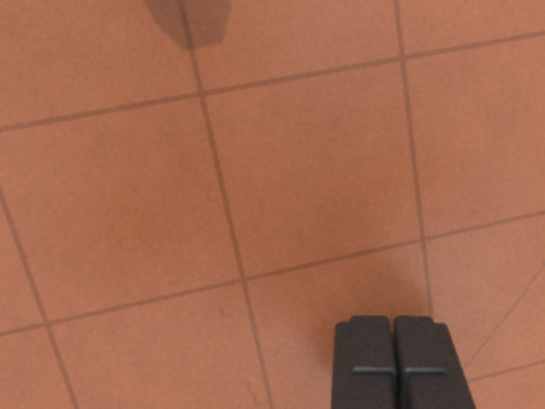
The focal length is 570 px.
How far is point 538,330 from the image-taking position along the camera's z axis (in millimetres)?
141

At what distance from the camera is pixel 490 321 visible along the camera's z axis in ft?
0.456

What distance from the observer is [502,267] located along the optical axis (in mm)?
134

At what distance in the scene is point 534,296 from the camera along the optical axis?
0.138m
